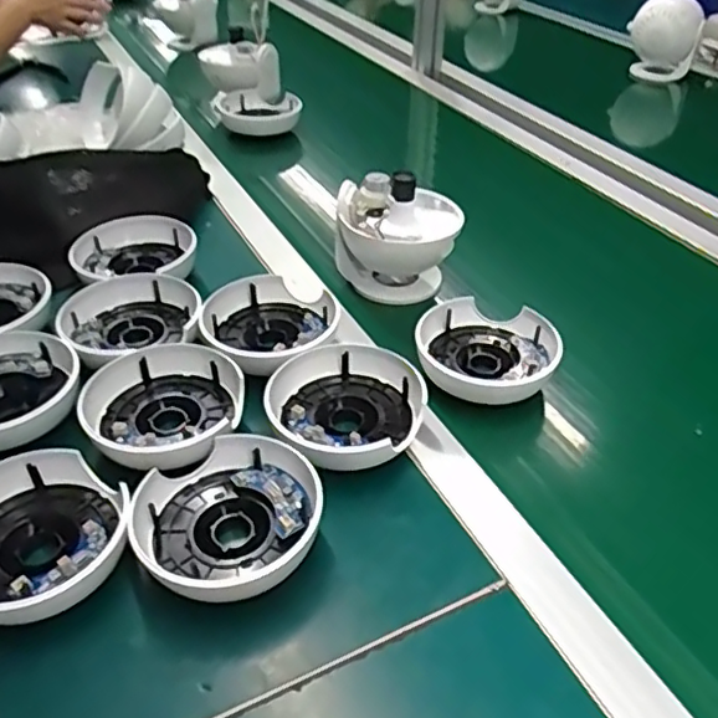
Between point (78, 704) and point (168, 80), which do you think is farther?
point (168, 80)

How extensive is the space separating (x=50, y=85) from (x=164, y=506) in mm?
1107

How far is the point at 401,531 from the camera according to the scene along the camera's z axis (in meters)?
0.475

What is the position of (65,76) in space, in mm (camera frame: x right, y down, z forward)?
(-537, -517, 1295)

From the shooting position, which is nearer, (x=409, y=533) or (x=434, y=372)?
(x=409, y=533)

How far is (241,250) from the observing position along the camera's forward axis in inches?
33.03

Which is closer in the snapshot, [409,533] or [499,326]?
[409,533]

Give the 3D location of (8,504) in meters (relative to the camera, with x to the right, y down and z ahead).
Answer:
(-0.233, 0.097, 0.470)

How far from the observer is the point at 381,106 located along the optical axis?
1295 mm

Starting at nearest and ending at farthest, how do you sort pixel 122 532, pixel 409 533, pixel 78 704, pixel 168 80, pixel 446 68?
pixel 78 704 < pixel 122 532 < pixel 409 533 < pixel 446 68 < pixel 168 80

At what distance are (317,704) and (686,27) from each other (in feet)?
4.057

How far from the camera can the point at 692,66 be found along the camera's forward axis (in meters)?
1.290

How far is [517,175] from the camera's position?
132.2cm

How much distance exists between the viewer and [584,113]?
68.17 inches

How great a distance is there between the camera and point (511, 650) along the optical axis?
0.409 m

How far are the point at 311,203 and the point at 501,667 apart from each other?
83.7cm

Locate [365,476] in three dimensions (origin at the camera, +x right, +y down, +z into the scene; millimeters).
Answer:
(5, 84, 506)

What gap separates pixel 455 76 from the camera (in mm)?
1272

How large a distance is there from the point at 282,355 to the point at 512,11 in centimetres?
138.0

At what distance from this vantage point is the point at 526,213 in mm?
1331

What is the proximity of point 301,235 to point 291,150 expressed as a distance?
0.474 feet

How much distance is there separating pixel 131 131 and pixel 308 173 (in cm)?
30.7

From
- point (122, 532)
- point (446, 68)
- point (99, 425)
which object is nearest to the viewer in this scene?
point (122, 532)
